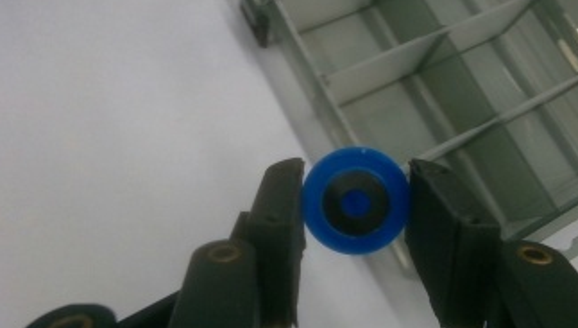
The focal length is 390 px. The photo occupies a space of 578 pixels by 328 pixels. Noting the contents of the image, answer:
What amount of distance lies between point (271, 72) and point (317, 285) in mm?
113

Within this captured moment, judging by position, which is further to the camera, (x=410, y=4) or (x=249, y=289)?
(x=410, y=4)

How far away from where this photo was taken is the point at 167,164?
0.196 m

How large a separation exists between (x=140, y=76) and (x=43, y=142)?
0.055m

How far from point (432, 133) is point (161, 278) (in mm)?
154

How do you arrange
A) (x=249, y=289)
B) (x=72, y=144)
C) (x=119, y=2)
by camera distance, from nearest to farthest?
1. (x=249, y=289)
2. (x=72, y=144)
3. (x=119, y=2)

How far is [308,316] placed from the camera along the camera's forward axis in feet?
0.596

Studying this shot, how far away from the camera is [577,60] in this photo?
187mm

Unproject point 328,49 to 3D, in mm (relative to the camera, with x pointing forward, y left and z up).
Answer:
(216, -22, 64)

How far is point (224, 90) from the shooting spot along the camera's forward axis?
0.682ft

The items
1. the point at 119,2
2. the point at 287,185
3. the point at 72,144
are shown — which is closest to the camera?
the point at 287,185

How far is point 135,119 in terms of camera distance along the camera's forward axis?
0.201 metres

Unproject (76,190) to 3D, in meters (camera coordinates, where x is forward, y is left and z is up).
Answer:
(0.191, 0.100, -0.013)

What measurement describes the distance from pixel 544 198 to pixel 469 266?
0.119 meters

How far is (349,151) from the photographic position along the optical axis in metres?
0.085

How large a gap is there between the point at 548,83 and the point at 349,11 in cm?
12.3

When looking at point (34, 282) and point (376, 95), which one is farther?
point (376, 95)

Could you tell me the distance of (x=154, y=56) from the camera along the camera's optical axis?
21.1cm

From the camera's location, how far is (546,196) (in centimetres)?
15.7

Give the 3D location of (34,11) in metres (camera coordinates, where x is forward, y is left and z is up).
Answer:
(0.213, 0.133, 0.080)

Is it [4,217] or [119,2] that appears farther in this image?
[119,2]

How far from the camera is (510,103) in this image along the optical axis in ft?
0.698
